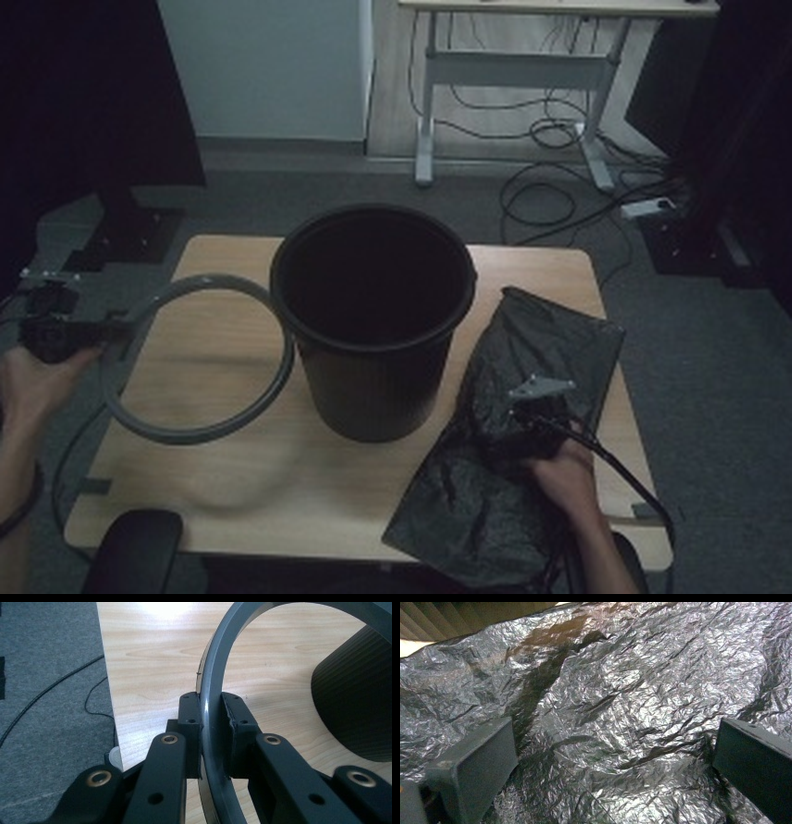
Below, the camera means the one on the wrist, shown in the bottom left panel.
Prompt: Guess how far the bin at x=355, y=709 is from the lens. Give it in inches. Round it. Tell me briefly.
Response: Roughly 10 in from the viewpoint.

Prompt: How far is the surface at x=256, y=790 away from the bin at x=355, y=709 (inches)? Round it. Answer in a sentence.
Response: The distance is about 11 in.

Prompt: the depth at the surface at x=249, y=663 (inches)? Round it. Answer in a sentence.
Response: Its depth is about 13 in.

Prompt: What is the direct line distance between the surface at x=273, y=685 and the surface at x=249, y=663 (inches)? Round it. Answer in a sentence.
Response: It's about 2 in.

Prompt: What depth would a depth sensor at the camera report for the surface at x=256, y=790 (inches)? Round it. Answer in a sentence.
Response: It's about 3 in away.

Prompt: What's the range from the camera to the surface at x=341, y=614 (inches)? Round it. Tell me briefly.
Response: Maybe 18 in.

